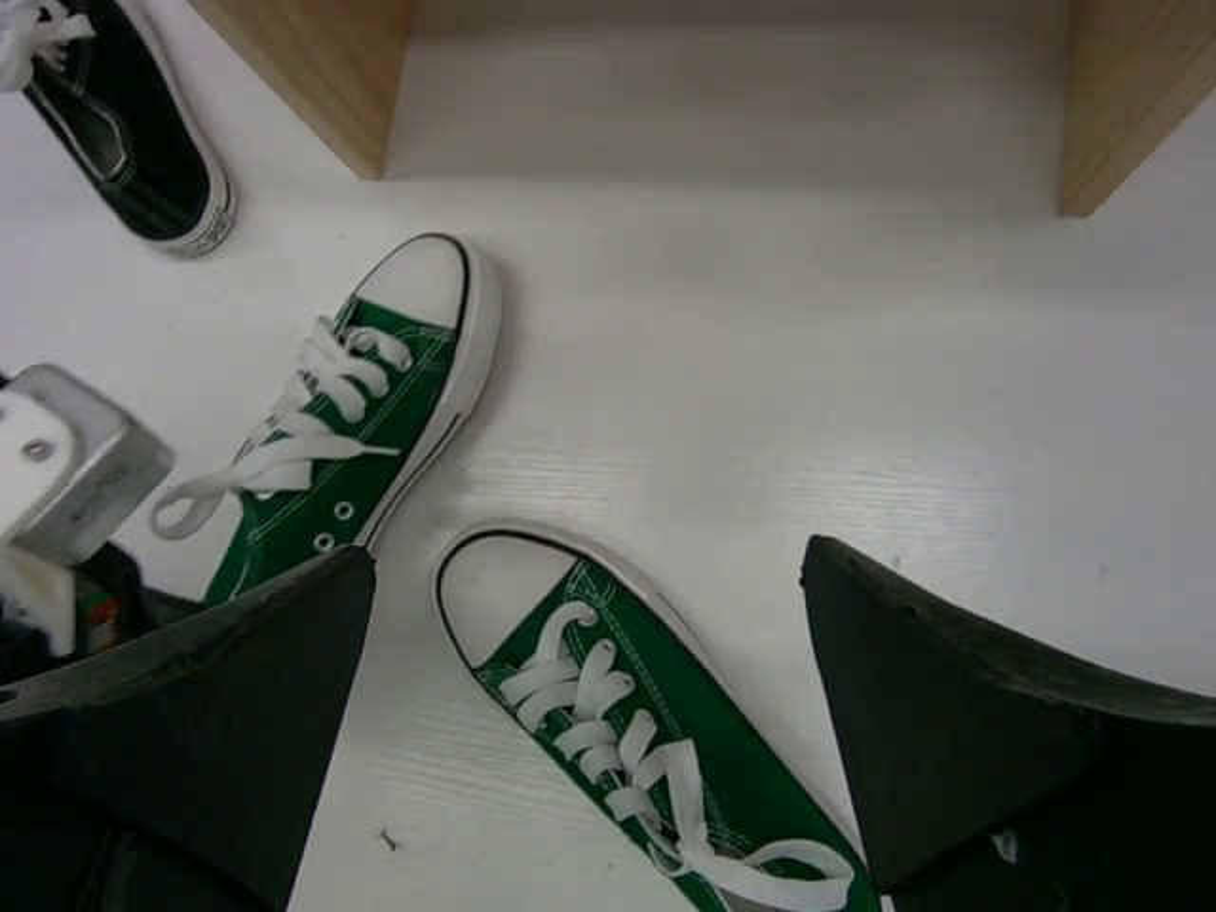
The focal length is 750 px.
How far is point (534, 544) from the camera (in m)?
0.359
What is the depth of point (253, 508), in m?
0.335
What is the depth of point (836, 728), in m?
0.130
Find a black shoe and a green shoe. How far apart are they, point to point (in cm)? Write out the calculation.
Black shoe: pixel (86, 57), depth ~ 41.9 cm
Green shoe: pixel (563, 631), depth ~ 33.6 cm
Offset across the image ~ 41.0 cm
Depth offset = 41.9 - 33.6 = 8.3 cm
Total distance = sqrt(offset across the image**2 + depth offset**2) = sqrt(41.0**2 + 8.3**2) = 41.8 cm
